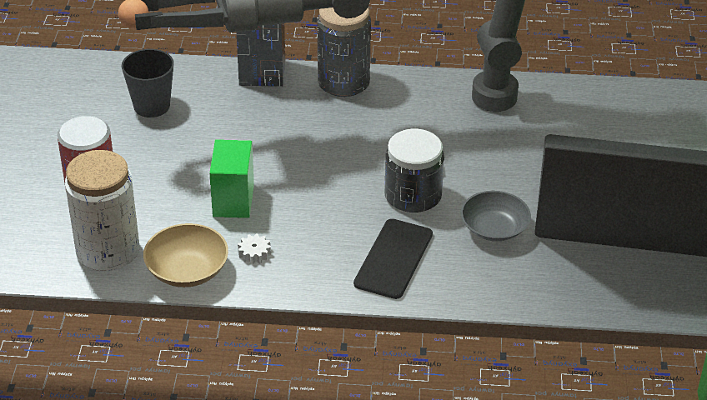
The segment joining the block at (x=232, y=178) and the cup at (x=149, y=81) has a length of 0.25 metres.
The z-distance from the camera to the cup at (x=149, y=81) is 2.28 metres.
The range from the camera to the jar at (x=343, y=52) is 2.32 metres.
